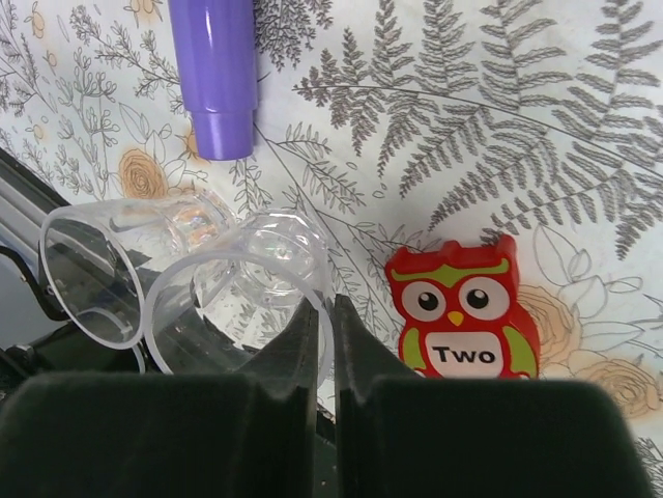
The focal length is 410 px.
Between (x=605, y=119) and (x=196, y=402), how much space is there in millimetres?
148

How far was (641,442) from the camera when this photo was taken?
0.160 metres

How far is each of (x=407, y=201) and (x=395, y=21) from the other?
0.067m

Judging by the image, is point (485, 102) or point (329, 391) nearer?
point (485, 102)

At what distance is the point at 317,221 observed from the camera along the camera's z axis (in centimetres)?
19.2

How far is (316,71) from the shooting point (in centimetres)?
16.6

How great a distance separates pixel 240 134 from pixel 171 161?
6.9cm

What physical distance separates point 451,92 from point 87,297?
0.174 metres

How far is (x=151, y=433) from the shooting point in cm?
3.1

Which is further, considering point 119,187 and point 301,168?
point 119,187

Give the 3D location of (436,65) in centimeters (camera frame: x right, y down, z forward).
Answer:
(3.8, -6.7, 14.5)

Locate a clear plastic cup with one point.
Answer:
[238, 300]

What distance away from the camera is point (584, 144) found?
13.4 centimetres

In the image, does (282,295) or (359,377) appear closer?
(359,377)

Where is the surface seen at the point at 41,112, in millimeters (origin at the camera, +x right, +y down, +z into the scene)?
(-187, -91, 260)

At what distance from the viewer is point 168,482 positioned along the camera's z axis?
0.029 m

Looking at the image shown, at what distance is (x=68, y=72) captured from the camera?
0.234 m

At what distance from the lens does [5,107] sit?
10.86 inches
